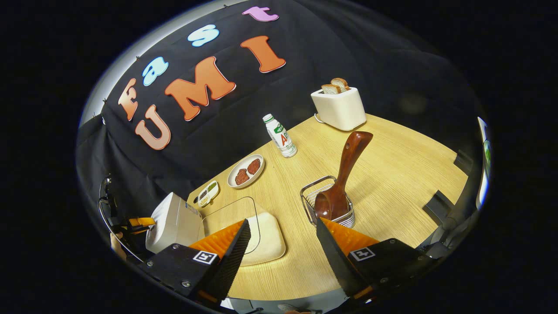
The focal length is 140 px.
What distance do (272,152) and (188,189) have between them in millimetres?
792

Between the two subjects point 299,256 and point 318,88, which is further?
point 318,88

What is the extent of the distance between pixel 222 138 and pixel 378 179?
2.469ft

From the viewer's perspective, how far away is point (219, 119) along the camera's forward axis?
26.48 inches

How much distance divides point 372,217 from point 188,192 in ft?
3.870

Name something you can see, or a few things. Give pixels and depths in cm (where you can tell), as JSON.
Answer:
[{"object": "glossy brown wooden spoon", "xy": [342, 179], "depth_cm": 18.7}, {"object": "wire chopstick holder", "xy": [311, 206]}]

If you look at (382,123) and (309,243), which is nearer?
(309,243)

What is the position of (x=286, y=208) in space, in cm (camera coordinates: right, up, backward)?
(1.4, -14.3, -34.6)

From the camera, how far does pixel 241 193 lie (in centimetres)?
49.4

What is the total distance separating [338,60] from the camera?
1.895 feet

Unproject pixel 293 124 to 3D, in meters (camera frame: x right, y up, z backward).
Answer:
(0.071, 0.226, -0.780)

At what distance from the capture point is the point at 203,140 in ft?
2.340

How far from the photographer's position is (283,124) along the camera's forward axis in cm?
76.8

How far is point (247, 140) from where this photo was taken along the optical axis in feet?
2.554

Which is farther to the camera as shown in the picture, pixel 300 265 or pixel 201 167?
pixel 201 167

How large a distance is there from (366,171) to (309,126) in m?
0.417

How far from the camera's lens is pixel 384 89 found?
21.93 inches

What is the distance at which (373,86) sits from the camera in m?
0.614
